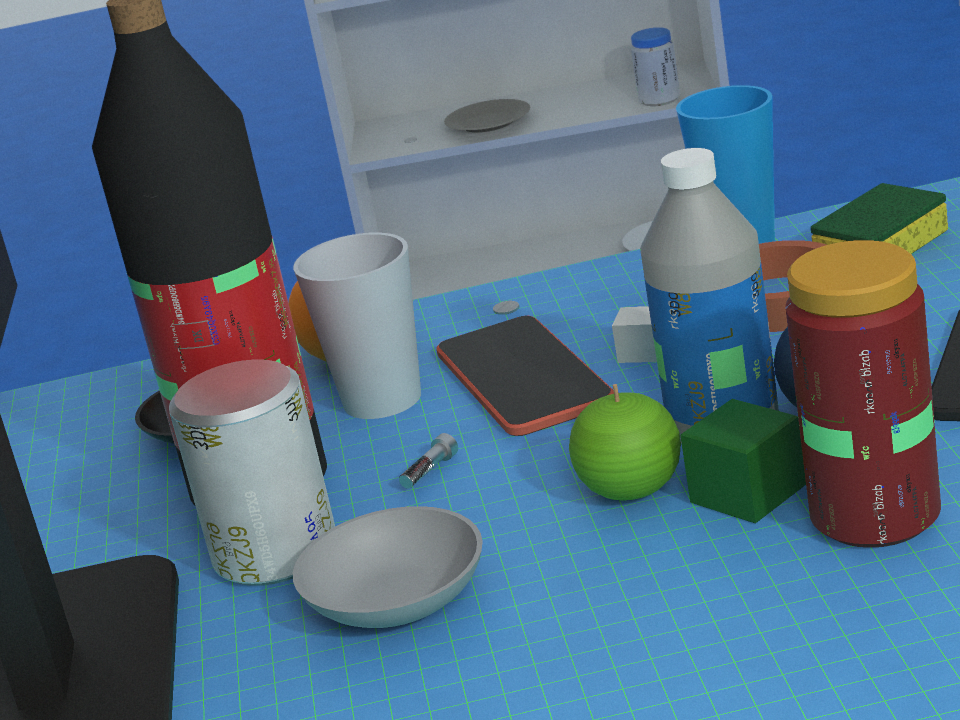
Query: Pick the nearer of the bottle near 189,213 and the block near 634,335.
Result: The bottle is closer to the camera.
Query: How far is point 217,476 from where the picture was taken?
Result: Looks like 1033 mm.
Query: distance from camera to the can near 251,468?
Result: Depth: 1029 mm.
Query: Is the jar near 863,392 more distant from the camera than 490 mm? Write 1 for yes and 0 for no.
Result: 1
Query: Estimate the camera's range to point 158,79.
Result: Approximately 1045 mm.
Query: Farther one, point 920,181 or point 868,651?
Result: Point 920,181 is farther.
